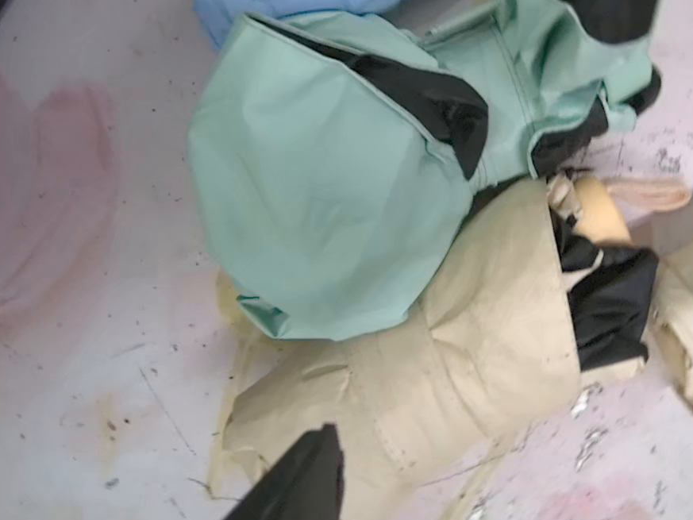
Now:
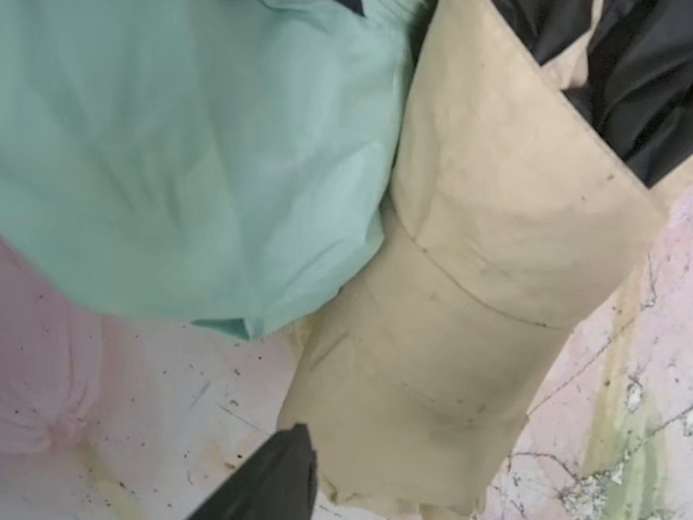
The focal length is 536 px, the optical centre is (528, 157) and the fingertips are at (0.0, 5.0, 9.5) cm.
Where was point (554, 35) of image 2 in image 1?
[571, 259]
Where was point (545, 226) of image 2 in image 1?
[520, 365]
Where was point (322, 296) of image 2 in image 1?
[347, 334]
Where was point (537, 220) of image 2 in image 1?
[518, 358]
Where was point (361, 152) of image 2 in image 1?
[429, 258]
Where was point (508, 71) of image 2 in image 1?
[546, 267]
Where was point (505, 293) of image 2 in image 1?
[474, 393]
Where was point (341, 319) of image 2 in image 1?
[343, 355]
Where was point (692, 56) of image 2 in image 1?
[630, 310]
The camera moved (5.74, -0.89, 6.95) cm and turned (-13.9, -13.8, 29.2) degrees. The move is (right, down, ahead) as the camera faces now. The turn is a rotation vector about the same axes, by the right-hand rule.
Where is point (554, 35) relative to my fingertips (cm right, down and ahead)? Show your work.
Match in image 1: (571, 259)
Lens distortion: small
Without the rotation = (571, 259) rotated by (13.9, 13.8, -29.2) degrees = (714, 66)
Shift in x = 714 - 554 = 160 px
Pixels from centre = 714 - 528 = 186 px
Depth = (focal length * move right - pixels from centre * move ahead) / shift = (536 * 5.74 - 186 * 6.95) / 160 = (3076.64 - 1292.7) / 160 = 1783.94 / 160 = 11.1 cm
Right of the camera ~ 0.6 cm
Down from the camera ~ -2.4 cm
Offset = (right, down, depth) - fingertips = (0.6, -2.4, 11.1) - (0.0, 5.0, 9.5) = (0.6, -7.4, 1.6) cm
If I closed now, would that point be between the fingertips? no
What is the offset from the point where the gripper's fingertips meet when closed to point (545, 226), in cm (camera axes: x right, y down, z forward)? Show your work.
Match in image 1: (520, 365)
Lens distortion: small
Without the rotation = (520, 365) rotated by (13.9, 13.8, -29.2) degrees = (713, 182)
Shift in x = 713 - 545 = 168 px
Pixels from centre = 713 - 528 = 185 px
Depth = (focal length * move right - pixels from centre * move ahead) / shift = (536 * 5.74 - 185 * 6.95) / 168 = (3076.64 - 1285.75) / 168 = 1790.89 / 168 = 10.7 cm
Right of the camera = (x - centre x) * depth / focal length = (545 - 528) * 10.7 / 536 = 0.3 cm
Down from the camera = (y - centre y) * depth / focal length = (226 - 157) * 10.7 / 536 = 1.4 cm
Offset = (right, down, depth) - fingertips = (0.3, 1.4, 10.7) - (0.0, 5.0, 9.5) = (0.3, -3.6, 1.2) cm
If I closed now, would that point be between the fingertips? no
